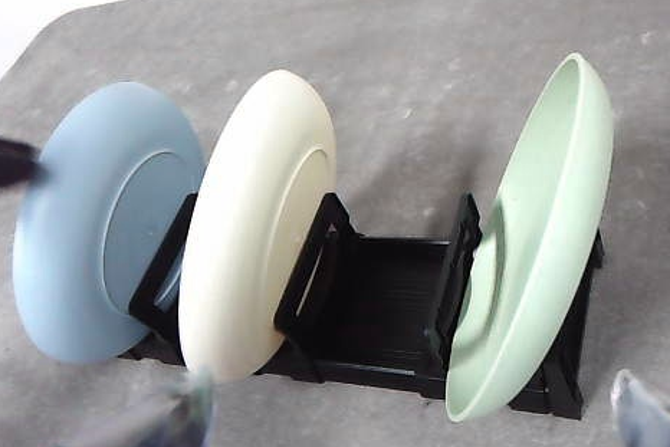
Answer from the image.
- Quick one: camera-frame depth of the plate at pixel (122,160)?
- roughly 40.8 cm
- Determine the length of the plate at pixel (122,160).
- roughly 18.4 cm
